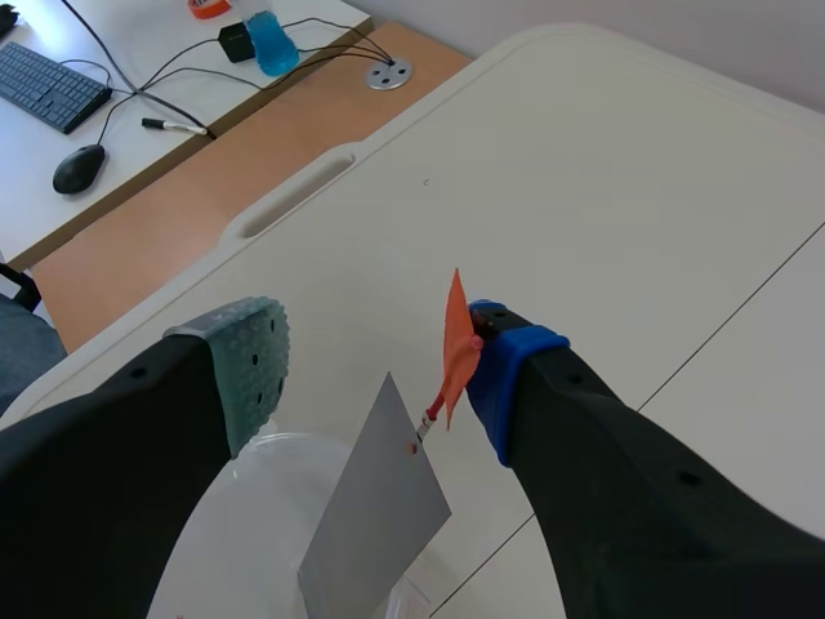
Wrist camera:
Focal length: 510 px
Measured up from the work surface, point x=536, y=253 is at 0.0 centimetres.
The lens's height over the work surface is 25.5 centimetres.
